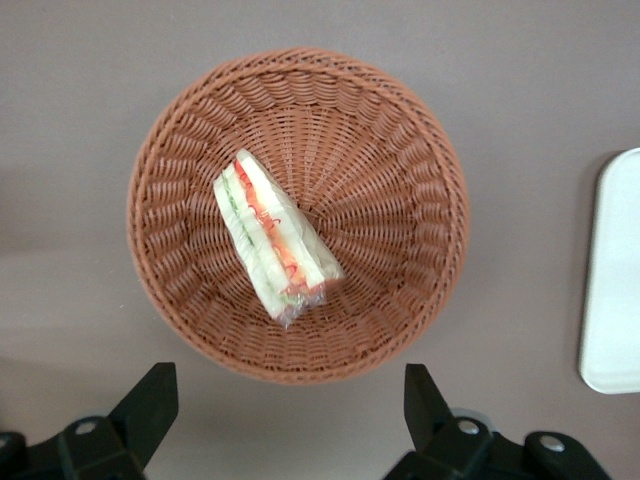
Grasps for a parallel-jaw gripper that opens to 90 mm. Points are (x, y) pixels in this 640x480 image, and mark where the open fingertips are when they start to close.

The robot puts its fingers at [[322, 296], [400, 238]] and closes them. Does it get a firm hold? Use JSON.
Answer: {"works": false, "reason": "finger_hits_object"}

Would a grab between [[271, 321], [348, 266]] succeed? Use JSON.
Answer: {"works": true}

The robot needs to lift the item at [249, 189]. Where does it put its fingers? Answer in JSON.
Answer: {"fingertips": [[236, 281], [345, 269]]}

